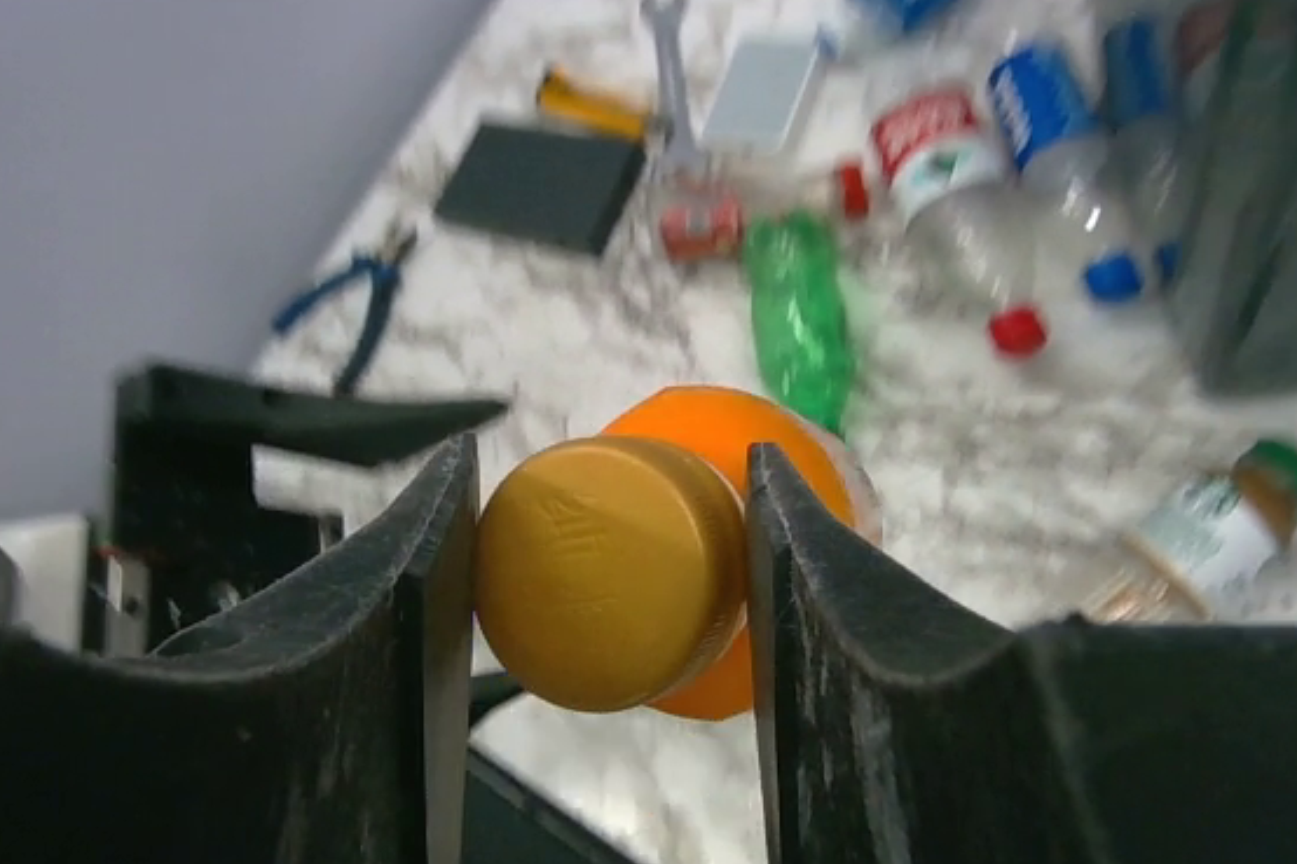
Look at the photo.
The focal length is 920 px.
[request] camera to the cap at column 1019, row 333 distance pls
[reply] 51.2 cm
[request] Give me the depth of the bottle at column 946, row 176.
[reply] 55.7 cm
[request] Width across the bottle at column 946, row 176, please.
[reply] 6.4 cm
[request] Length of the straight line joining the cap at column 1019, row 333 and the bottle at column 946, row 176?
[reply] 10.9 cm
